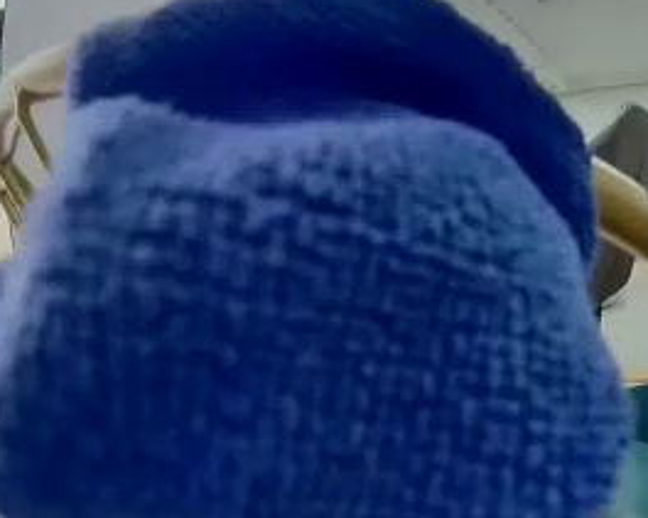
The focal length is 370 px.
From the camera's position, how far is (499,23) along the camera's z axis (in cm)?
315.1

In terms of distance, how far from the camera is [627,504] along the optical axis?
419 mm

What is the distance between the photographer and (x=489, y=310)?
7.3 cm

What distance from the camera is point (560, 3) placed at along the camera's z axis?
2.708 metres

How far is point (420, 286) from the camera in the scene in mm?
72

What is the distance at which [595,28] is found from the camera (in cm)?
298.0

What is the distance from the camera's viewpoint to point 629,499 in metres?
0.415
